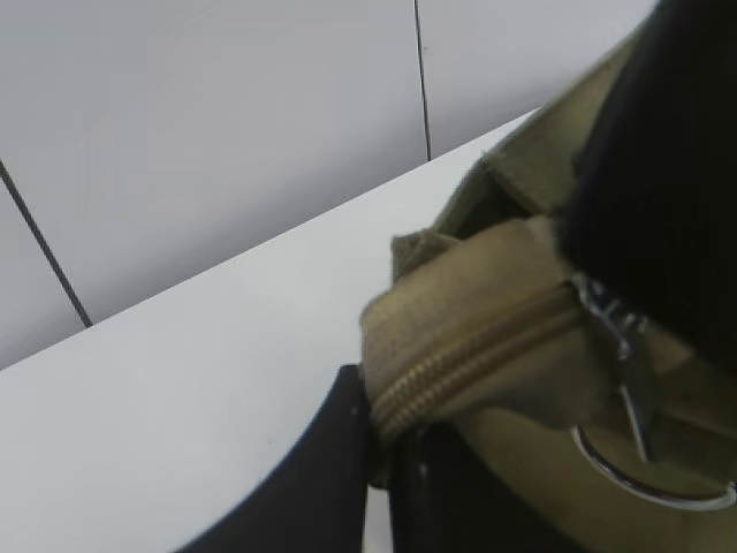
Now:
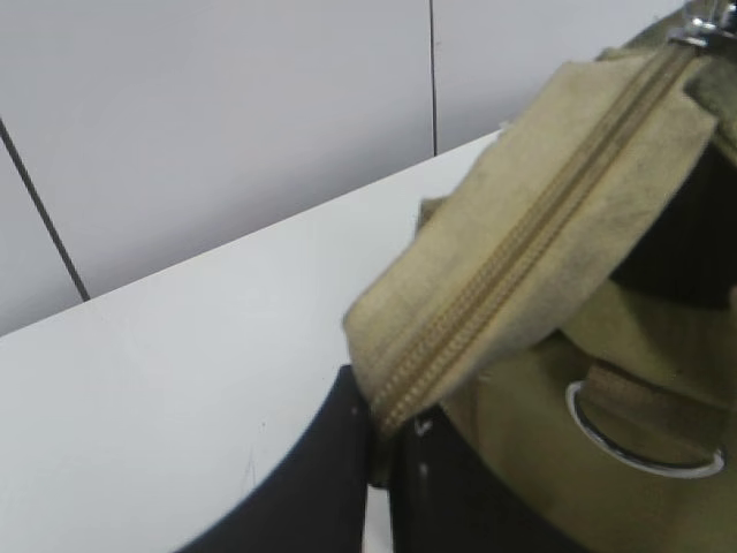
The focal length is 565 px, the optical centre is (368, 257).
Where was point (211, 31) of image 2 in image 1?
[197, 52]
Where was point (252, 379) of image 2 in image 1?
[257, 398]
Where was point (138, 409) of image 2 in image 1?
[145, 435]
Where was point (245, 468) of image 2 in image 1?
hidden
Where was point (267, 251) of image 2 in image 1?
[266, 267]
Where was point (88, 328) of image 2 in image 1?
[91, 355]
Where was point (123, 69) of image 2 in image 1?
[112, 96]
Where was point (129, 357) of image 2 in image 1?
[133, 382]
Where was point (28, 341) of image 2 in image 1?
[32, 371]
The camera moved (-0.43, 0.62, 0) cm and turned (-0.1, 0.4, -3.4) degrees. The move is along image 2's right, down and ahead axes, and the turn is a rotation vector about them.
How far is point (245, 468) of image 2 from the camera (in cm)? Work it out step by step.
Match in image 1: hidden, so can't triangulate
Estimated depth: about 28.5 cm
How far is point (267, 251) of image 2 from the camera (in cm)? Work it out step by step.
Match in image 1: (266, 267)
Lens distortion: small
Corrected for the turn = (266, 267) rotated by (0.1, -0.4, 3.4) degrees = (262, 260)
Disparity in y = 260 - 251 = 9 px, too small to triangulate
Estimated depth: about 43.4 cm
